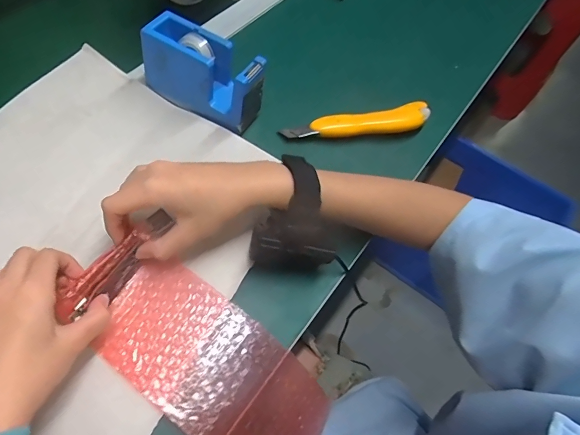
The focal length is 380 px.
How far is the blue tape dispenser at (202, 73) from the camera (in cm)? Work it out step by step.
Edges: (140, 42), (261, 101)
Actual size ≈ 14.6 cm
Size in pixels = √((261 - 140)² + (101 - 42)²) = 135 px
Distance from the camera = focal length · actual size / size in pixels = 380 · 14.6 / 135 = 41.1 cm
